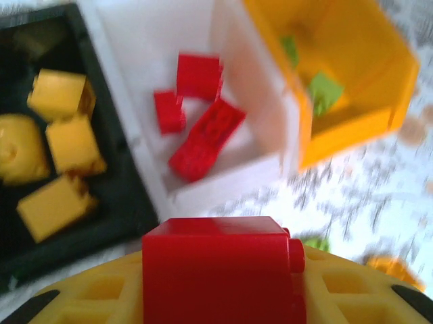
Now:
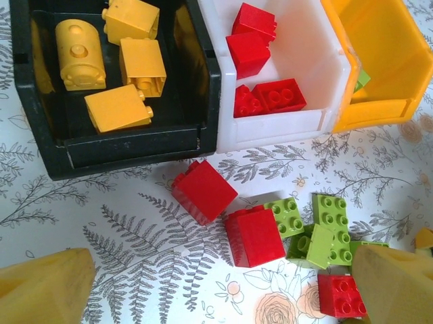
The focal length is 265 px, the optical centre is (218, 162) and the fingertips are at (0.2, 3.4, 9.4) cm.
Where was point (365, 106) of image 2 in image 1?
[333, 133]
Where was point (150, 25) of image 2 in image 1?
[77, 102]
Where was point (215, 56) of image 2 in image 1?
[126, 145]
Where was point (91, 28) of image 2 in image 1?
[18, 121]
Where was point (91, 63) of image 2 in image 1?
[21, 161]
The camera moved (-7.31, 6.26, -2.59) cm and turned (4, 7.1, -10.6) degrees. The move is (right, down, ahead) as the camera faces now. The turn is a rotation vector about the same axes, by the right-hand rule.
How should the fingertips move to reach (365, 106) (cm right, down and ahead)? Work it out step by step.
In image 1: (333, 133)
Lens distortion: small
Without the rotation = (333, 133) rotated by (-4, -7.1, 10.6) degrees = (297, 170)
Shift in x = 297 - 365 = -68 px
Pixels from centre = 297 - 218 = 79 px
Depth = (focal length * move right - pixels from centre * move ahead) / shift = (265 * (-7.31) - 79 * (-2.59)) / (-68) = (-1937.15 - (-204.61)) / (-68) = -1732.54 / (-68) = 25.5 cm
Right of the camera = (x - centre x) * depth / focal length = (365 - 218) * 25.5 / 265 = 14.1 cm
Down from the camera = (y - centre y) * depth / focal length = (106 - 162) * 25.5 / 265 = -5.4 cm
From the fingertips = (right, down, depth) - fingertips = (14.1, -5.4, 25.5) - (0.2, 3.4, 9.4) = (13.9, -8.8, 16.1) cm
Between the fingers? no
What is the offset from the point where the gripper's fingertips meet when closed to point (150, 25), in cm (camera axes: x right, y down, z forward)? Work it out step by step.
In image 1: (77, 102)
Lens distortion: small
Without the rotation = (77, 102) rotated by (-4, -7.1, 10.6) degrees = (48, 88)
Shift in x = 48 - 150 = -102 px
Pixels from centre = 48 - 218 = -170 px
Depth = (focal length * move right - pixels from centre * move ahead) / shift = (265 * (-7.31) - (-170) * (-2.59)) / (-102) = (-1937.15 - 440.3) / (-102) = -2377.45 / (-102) = 23.3 cm
Right of the camera ≈ -6.1 cm
Down from the camera ≈ -12.2 cm
From the fingertips = (right, down, depth) - fingertips = (-6.1, -12.2, 23.3) - (0.2, 3.4, 9.4) = (-6.3, -15.6, 13.9) cm
Between the fingers? no
